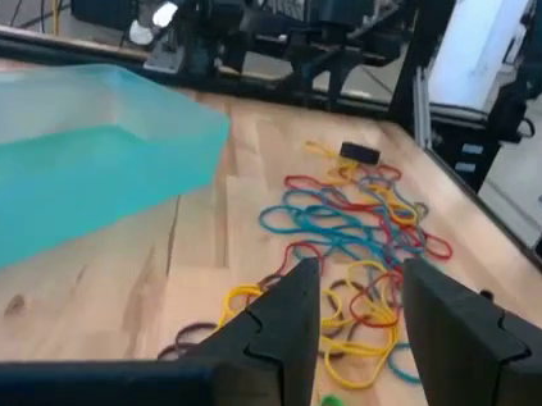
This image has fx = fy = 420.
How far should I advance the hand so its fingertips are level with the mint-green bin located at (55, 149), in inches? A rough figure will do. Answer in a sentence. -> Counting only the direction the gripper points, the mint-green bin located at (55, 149) is ahead of the jaw tips by 9 inches.
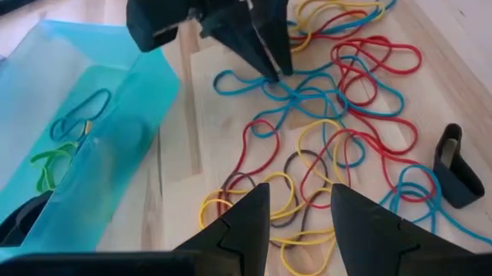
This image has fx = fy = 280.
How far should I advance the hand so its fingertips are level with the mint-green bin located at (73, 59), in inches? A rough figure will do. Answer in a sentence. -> Counting only the direction the gripper points, the mint-green bin located at (73, 59) is ahead of the jaw tips by 11 inches.
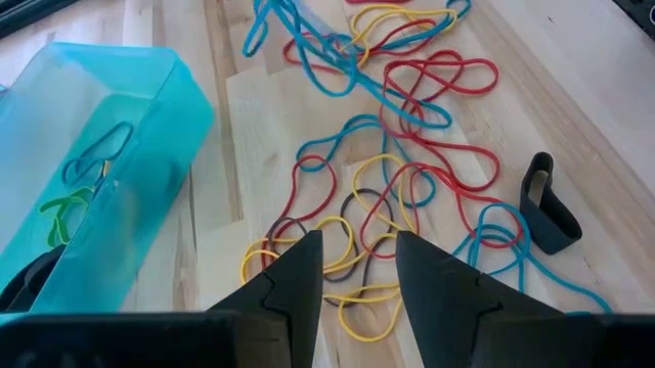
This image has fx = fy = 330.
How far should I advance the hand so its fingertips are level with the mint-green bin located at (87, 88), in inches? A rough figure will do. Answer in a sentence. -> Counting only the direction the gripper points, the mint-green bin located at (87, 88) is ahead of the jaw tips by 11 inches.
